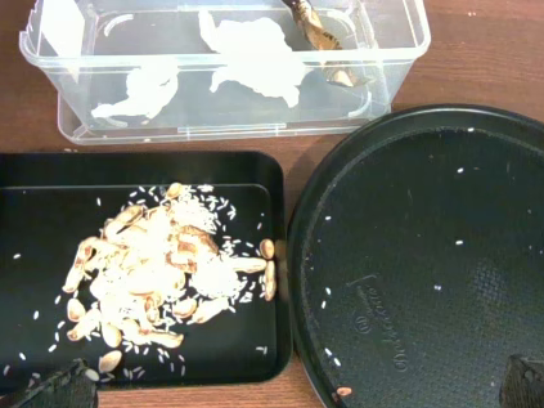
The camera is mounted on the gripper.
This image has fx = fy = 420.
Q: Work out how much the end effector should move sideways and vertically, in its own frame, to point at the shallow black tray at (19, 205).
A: left 24.2 cm, down 6.3 cm
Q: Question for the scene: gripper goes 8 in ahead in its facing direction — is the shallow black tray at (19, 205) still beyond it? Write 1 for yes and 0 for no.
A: 1
